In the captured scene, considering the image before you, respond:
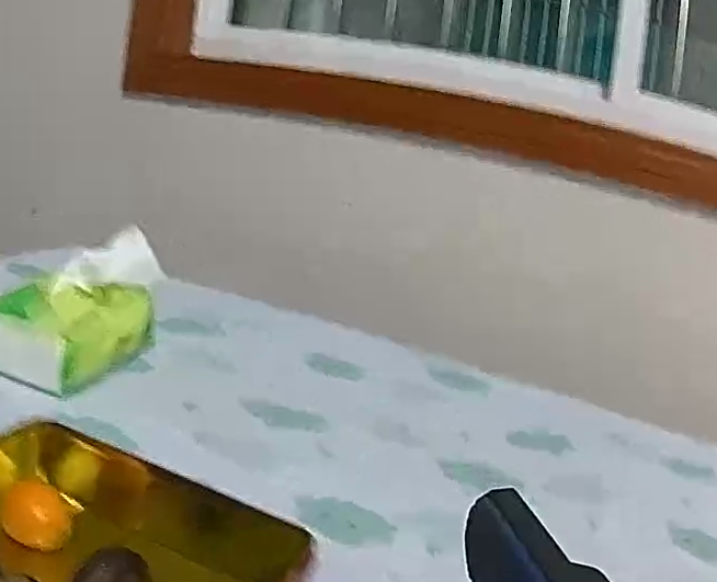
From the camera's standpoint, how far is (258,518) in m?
0.31

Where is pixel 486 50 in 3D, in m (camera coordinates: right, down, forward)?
(0.223, -0.389, 1.054)

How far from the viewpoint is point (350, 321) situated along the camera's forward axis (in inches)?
38.05

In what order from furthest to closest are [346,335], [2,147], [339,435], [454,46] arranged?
1. [2,147]
2. [454,46]
3. [346,335]
4. [339,435]

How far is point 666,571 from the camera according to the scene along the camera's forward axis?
1.317 feet

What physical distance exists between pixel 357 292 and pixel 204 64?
1.369 ft

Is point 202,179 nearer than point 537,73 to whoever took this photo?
No

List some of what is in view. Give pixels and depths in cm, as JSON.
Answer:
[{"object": "gold tin tray", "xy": [205, 516], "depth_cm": 31.6}, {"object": "green tissue box", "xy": [68, 331], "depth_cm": 46.3}]

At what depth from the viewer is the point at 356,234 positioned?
3.109 ft

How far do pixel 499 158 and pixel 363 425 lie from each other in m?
0.47

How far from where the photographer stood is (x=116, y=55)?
1.03 meters

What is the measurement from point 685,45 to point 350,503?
91.6 cm

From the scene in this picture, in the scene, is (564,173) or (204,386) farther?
(564,173)

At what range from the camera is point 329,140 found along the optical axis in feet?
3.08

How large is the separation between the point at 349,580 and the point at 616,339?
613 mm

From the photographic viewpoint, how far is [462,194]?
0.89 meters

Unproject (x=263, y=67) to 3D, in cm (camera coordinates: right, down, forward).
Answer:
(-12.9, -32.8, 94.5)

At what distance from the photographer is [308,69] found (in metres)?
0.93
